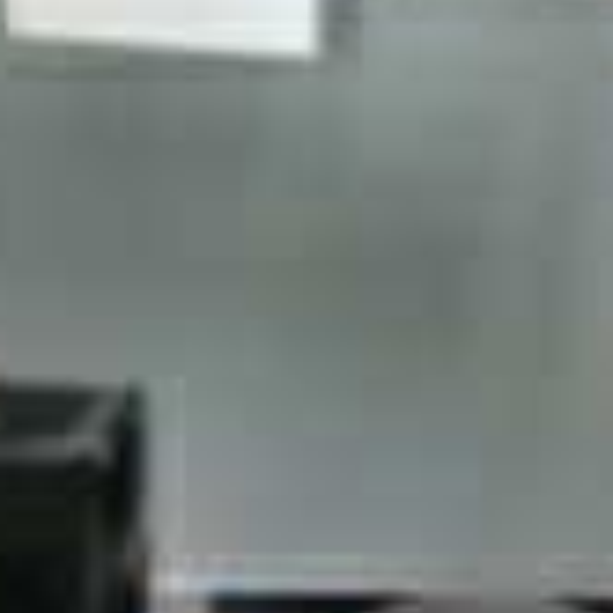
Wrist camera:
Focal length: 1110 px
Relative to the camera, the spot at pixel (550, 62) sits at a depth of 7.0 inches.
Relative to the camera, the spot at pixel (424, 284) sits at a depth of 7.7 inches.
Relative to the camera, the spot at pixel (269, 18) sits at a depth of 5.8 inches.
